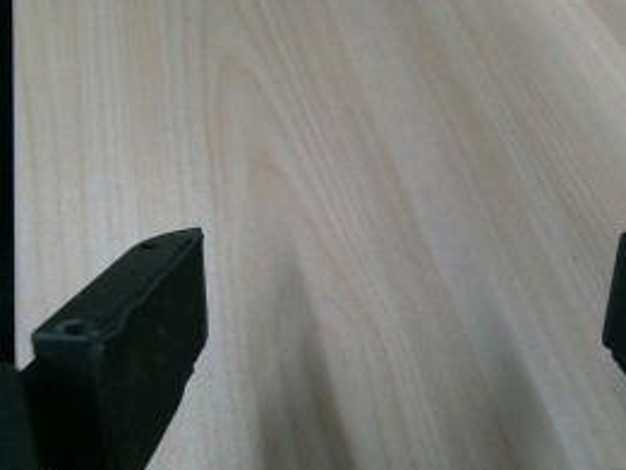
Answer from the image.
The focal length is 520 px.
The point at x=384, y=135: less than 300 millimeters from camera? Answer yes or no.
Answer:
yes
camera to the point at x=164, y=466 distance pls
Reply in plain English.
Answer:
Roughly 120 millimeters.
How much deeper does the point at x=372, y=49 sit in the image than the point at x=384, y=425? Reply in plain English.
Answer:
The point at x=372, y=49 sits 51 millimeters further back.
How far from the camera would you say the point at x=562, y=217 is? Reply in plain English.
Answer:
Roughly 137 millimeters from the viewpoint.
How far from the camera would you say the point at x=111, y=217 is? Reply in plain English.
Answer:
Roughly 150 millimeters from the viewpoint.
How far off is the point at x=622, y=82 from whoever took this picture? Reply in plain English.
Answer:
About 155 millimeters from the camera.
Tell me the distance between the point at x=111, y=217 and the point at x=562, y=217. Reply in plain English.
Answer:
Straight line: 124 millimeters.
